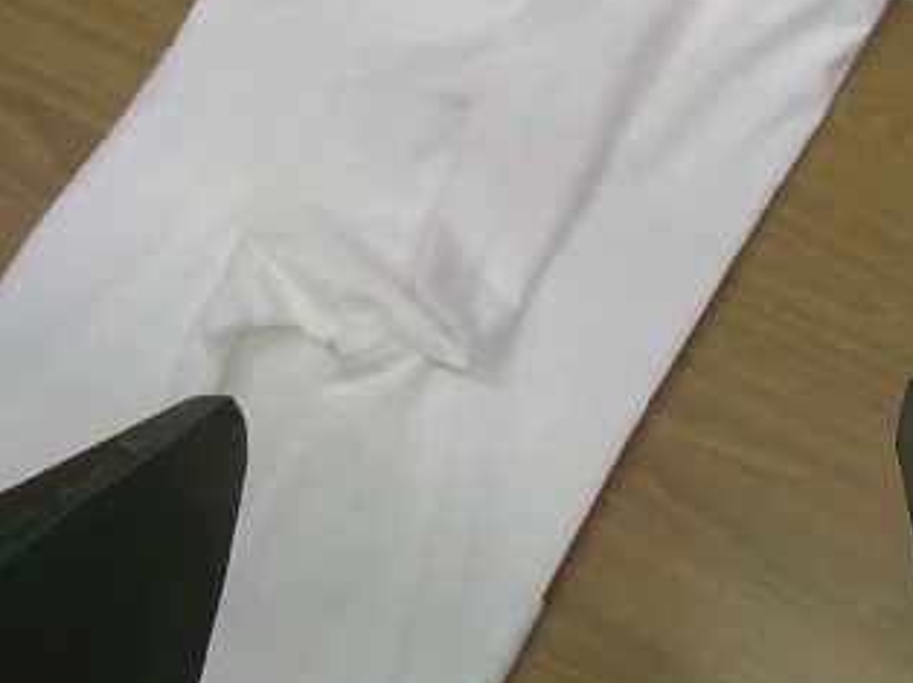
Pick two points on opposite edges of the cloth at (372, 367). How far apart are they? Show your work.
Actual size ≈ 24.8 cm
Endpoints: (65, 194), (594, 492)
Size in the image = √((594 - 65)² + (492 - 194)²) = 607 px
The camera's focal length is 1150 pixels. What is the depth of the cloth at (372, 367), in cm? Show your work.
Depth = focal length × actual size / size in the image = 1150 × 24.8 / 607 = 47.0 cm
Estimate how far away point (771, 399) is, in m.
0.440
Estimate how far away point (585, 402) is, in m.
0.440
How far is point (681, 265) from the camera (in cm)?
45.6
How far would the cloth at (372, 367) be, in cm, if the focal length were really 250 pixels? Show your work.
Depth = focal length × actual size / size in the image = 250 × 24.8 / 607 = 10.2 cm
